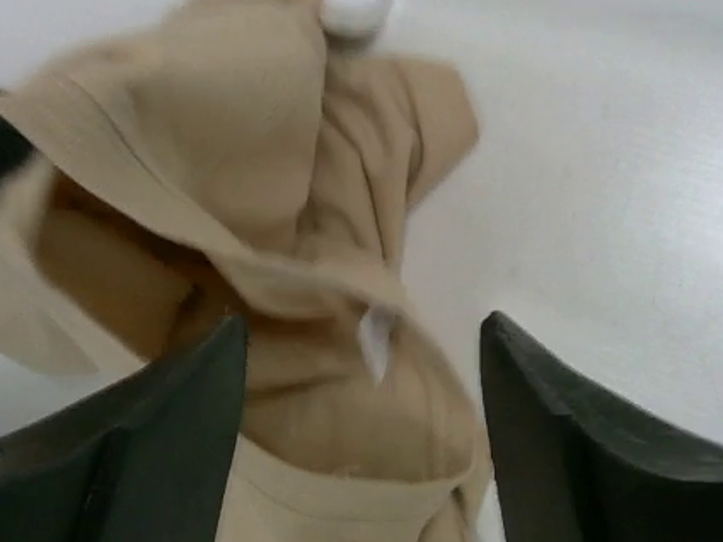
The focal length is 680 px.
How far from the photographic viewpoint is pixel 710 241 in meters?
0.300

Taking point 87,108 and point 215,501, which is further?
point 87,108

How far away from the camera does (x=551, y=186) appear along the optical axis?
33.2 centimetres

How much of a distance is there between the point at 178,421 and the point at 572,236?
261 millimetres

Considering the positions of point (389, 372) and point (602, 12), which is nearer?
point (389, 372)

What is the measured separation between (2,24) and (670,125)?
491 millimetres

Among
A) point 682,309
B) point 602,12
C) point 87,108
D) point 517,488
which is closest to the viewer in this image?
point 517,488

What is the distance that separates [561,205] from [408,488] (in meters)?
0.153

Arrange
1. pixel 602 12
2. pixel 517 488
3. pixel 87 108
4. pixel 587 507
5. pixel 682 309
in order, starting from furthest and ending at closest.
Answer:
pixel 602 12 → pixel 682 309 → pixel 87 108 → pixel 517 488 → pixel 587 507

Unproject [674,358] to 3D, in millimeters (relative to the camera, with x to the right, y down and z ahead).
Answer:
(141, 39, 299)

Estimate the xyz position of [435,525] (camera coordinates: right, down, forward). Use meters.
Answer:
(0.033, 0.112, 0.301)

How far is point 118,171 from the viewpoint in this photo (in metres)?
0.167

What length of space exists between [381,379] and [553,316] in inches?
3.49

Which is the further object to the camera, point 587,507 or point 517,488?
point 517,488

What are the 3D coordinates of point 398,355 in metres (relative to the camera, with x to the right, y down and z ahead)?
(0.017, 0.038, 0.309)

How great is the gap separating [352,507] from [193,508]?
17.6cm

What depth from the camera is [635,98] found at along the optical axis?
32.2 centimetres

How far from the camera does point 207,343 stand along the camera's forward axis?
0.403 feet

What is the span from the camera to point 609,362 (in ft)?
1.016

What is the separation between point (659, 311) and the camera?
30.4 centimetres

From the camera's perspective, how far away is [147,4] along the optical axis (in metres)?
0.461

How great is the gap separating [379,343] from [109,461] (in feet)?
0.759

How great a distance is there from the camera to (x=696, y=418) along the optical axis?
0.958 feet
